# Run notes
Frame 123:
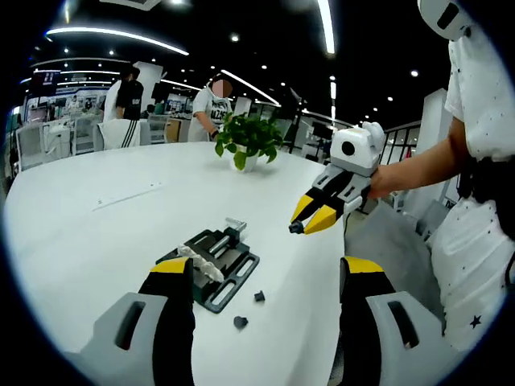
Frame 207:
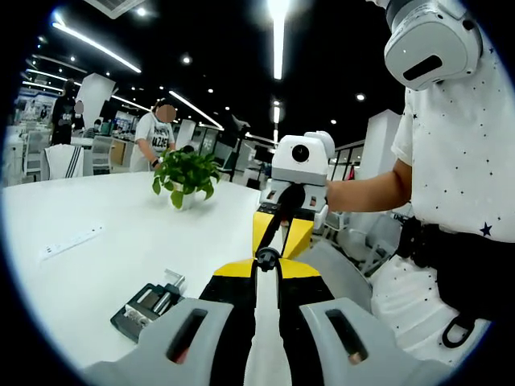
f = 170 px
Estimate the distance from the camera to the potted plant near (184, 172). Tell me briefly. The depth is 717 mm.
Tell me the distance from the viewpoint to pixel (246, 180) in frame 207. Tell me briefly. Approximately 5299 mm.
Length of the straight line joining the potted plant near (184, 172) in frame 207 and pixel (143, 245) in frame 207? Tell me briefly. My estimate is 399 mm.
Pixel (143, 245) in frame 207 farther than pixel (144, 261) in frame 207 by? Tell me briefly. About 59 mm further away.
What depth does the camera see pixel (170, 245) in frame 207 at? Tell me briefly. That's 452 mm.
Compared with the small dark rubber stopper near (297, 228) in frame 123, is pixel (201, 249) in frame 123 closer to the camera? No.
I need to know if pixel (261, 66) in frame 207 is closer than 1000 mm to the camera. No.
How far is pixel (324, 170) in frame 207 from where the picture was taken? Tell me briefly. Close to 216 mm.
